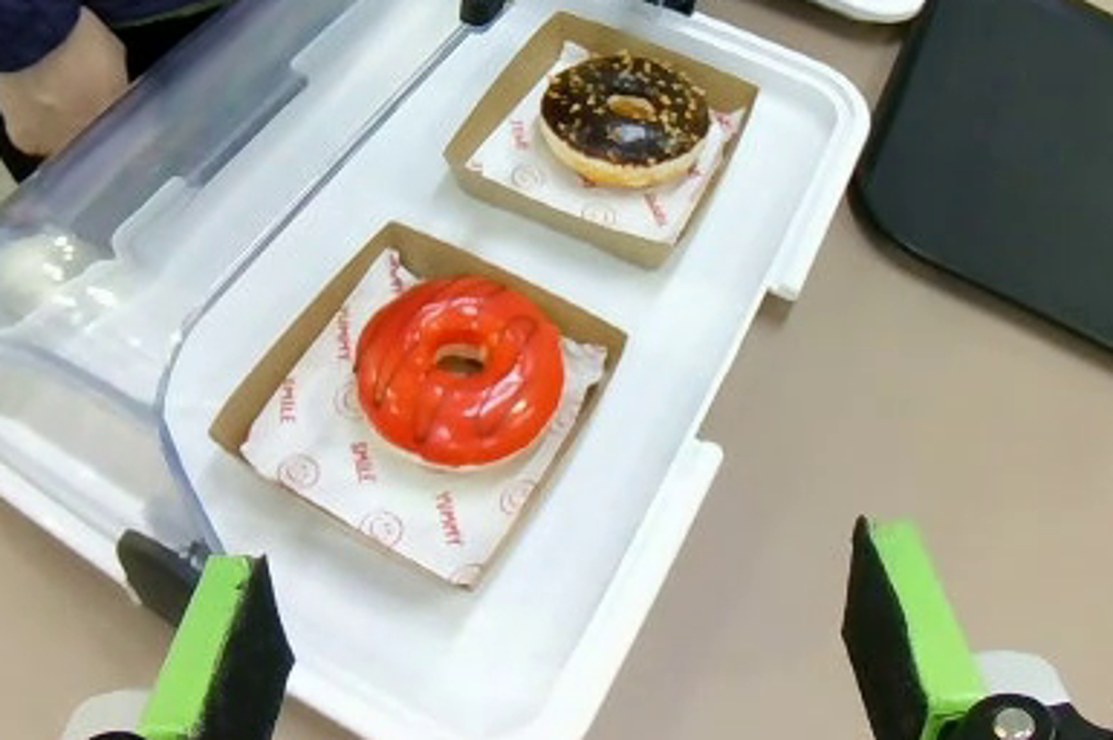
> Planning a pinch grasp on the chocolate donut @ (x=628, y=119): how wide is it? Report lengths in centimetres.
9.4
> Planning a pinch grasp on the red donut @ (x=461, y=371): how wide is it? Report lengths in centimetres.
8.9
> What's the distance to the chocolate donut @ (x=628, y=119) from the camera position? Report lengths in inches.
22.3
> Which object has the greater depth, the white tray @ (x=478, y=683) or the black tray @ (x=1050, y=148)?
black tray
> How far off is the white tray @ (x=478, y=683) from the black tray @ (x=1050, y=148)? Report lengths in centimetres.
49.7
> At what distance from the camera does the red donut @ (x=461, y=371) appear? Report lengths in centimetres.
46.3
